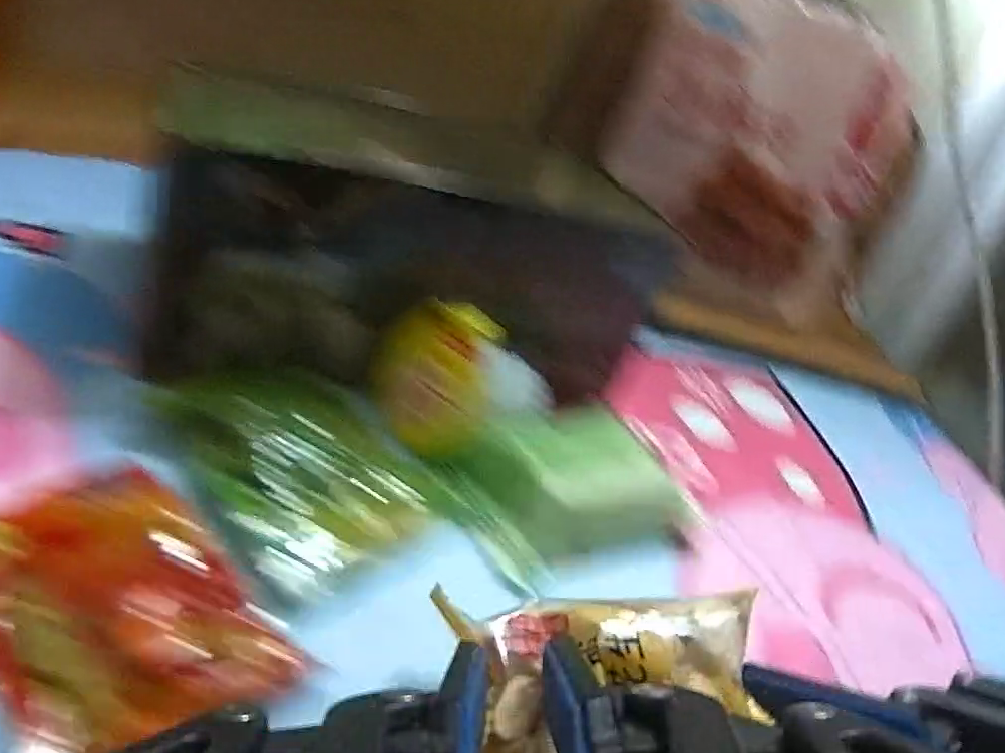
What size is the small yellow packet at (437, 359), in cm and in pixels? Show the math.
Actual span ~ 5.2 cm
Edges: (420, 455), (448, 302)
Span in the image = sqrt((448 - 420)**2 + (455 - 302)**2) = 156 px
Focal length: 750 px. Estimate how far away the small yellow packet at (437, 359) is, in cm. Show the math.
Distance from the camera = focal length * actual span / span in the image = 750 * 5.2 / 156 = 25.0 cm
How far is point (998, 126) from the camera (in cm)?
55.0
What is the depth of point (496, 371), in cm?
24.0
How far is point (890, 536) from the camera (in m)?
0.341
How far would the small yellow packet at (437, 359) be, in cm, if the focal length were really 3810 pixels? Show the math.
Distance from the camera = focal length * actual span / span in the image = 3810 * 5.2 / 156 = 127.0 cm
